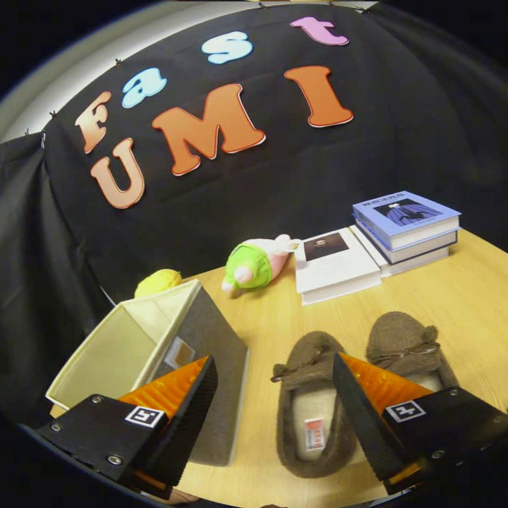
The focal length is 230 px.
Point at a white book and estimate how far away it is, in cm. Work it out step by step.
Position in the image: (336, 266)
Endpoints: (295, 274), (369, 254)
Size in pixels = √((369 - 295)² + (274 - 254)²) = 77 px
Real size ≈ 16.0 cm
Distance = focal length · real size / size in pixels = 230 · 16.0 / 77 = 47.8 cm
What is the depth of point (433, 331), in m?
0.176
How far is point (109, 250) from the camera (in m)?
0.872
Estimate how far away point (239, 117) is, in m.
0.613
